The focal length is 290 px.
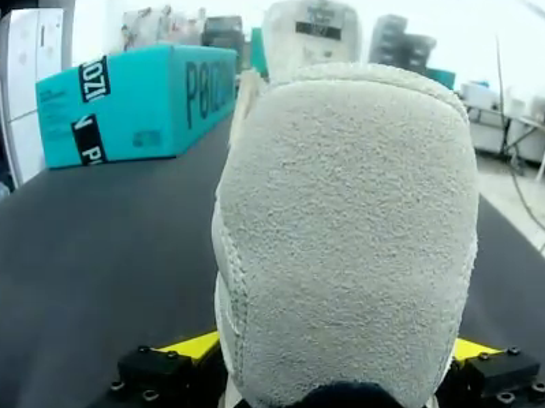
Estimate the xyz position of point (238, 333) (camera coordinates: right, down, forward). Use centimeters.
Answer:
(-0.9, 3.1, 6.4)

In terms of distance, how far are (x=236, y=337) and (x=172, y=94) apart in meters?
0.361

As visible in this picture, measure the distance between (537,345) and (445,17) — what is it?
11.422ft

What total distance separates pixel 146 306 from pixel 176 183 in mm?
180

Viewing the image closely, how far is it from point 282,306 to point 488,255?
21.6 centimetres

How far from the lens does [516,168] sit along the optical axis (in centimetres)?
266.4

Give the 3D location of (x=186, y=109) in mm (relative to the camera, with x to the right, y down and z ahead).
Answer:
(-133, -140, 405)

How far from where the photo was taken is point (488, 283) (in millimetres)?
158

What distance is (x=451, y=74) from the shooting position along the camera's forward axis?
88.00 inches

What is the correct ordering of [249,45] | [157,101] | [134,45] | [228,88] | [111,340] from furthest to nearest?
[134,45] > [249,45] > [228,88] > [157,101] > [111,340]

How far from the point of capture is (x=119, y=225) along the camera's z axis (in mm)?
236

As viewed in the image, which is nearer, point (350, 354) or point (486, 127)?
point (350, 354)

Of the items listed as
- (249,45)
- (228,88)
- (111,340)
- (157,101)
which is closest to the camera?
(111,340)

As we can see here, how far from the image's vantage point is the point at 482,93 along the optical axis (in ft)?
7.599

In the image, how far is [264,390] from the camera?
0.204 feet

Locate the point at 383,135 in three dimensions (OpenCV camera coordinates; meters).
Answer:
(0.023, -0.015, 0.056)

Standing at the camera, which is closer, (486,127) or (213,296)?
(213,296)

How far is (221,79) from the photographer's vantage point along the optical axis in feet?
1.856

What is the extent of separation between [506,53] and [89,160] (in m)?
3.966

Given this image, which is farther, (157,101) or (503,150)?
(503,150)

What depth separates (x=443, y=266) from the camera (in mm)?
54

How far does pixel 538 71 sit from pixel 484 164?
65.28 inches

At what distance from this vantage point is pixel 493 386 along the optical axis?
0.156 feet
